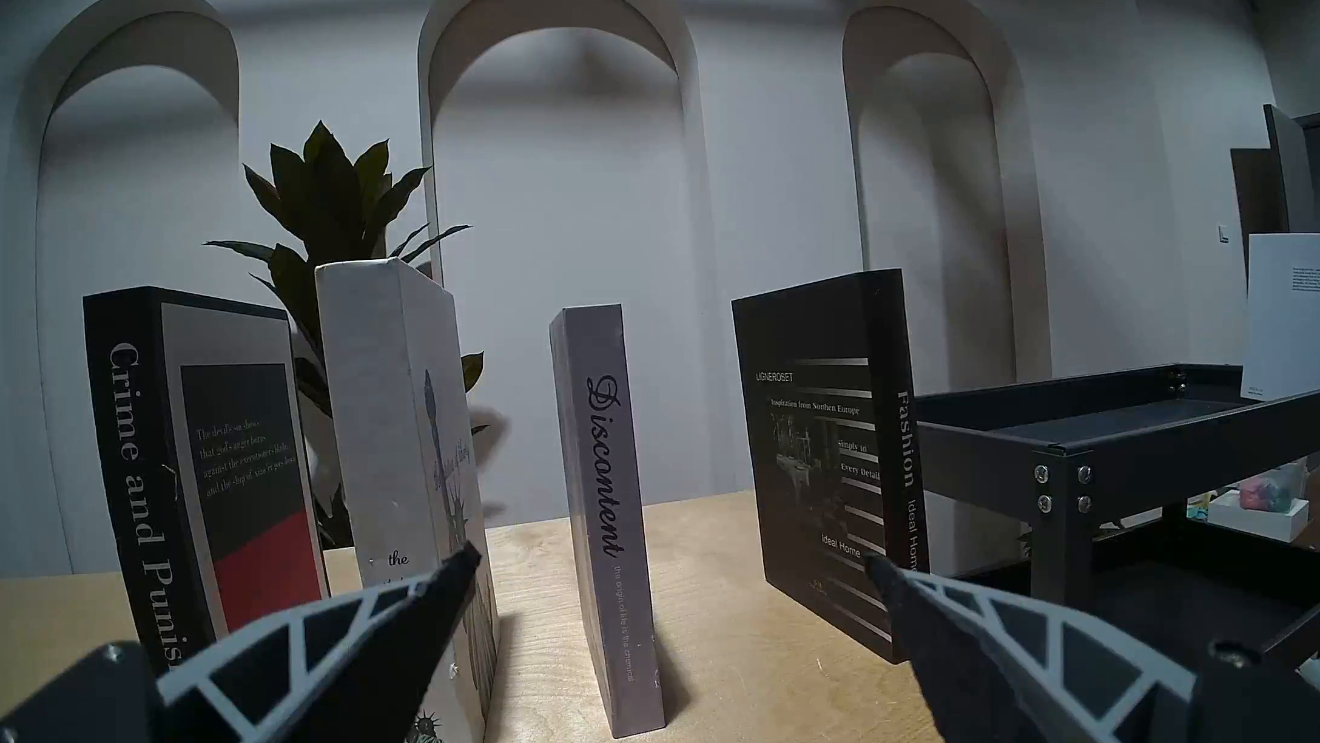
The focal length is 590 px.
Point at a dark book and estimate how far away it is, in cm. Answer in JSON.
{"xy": [824, 346], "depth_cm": 38.3}
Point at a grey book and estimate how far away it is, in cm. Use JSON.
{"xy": [587, 333], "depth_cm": 29.8}
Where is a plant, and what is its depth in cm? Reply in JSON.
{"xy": [339, 204], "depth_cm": 120.4}
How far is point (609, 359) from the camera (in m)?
0.302
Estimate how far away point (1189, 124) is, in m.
2.555
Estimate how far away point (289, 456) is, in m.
0.385
